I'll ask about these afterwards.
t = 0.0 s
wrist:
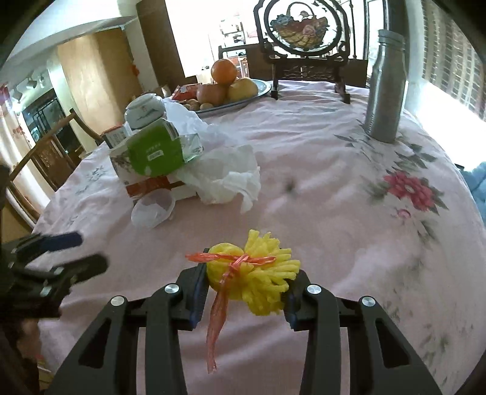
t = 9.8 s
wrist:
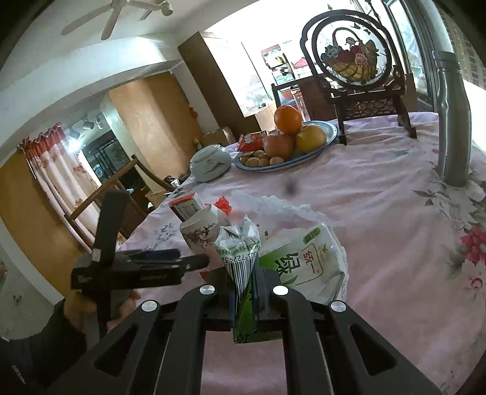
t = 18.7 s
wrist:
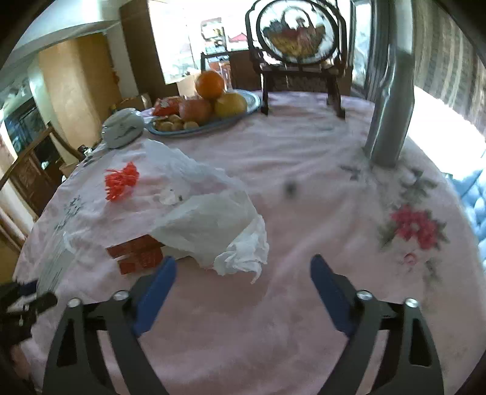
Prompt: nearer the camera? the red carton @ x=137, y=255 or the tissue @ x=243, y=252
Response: the tissue

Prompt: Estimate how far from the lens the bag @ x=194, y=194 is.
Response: 0.200 m

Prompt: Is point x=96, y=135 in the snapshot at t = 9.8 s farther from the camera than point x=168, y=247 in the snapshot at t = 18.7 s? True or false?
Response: true

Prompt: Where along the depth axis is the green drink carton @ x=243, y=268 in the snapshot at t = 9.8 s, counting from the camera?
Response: 0.092 m

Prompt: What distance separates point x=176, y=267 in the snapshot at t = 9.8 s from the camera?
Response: 0.171 m

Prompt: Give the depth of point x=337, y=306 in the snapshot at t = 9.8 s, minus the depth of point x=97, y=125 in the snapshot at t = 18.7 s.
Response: -1.427 m

